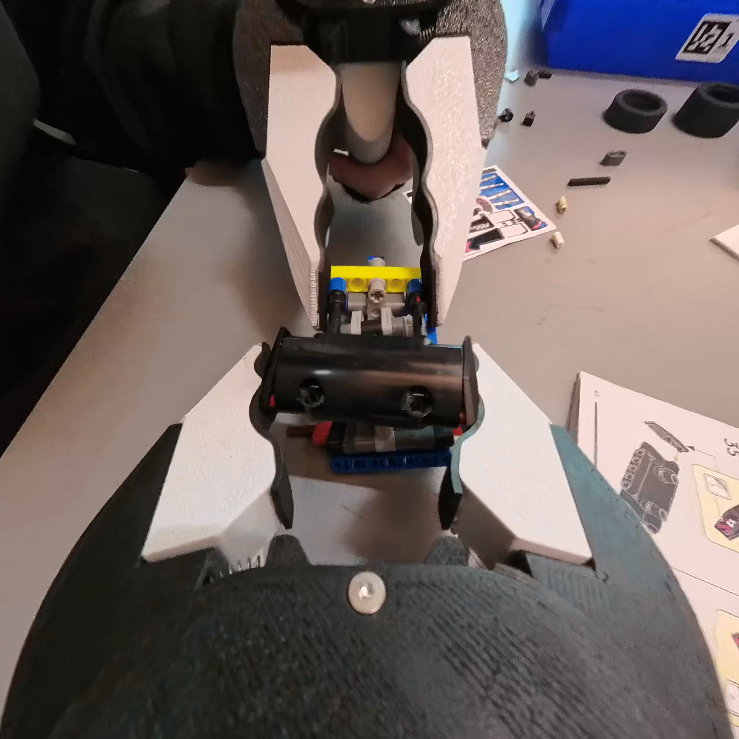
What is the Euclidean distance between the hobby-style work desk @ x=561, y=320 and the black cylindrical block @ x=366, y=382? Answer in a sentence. The straight-line distance between the hobby-style work desk @ x=561, y=320 and the black cylindrical block @ x=366, y=382 is 15.9cm.
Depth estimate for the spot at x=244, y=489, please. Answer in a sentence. Relative to the camera, the spot at x=244, y=489 sits at a depth of 6.9cm.
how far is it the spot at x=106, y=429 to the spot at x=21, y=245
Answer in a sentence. The actual distance between the spot at x=106, y=429 and the spot at x=21, y=245 is close to 12.3cm.
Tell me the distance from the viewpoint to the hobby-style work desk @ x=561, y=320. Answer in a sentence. From the viewpoint of this photo, the hobby-style work desk @ x=561, y=320 is 19.5cm away.
